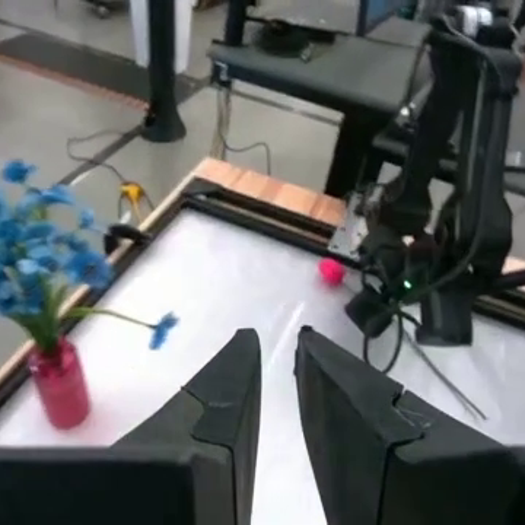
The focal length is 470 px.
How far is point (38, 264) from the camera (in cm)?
34.9
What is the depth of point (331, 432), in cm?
8.0
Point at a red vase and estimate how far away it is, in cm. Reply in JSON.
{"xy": [56, 371], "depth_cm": 49.9}
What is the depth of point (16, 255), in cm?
37.5
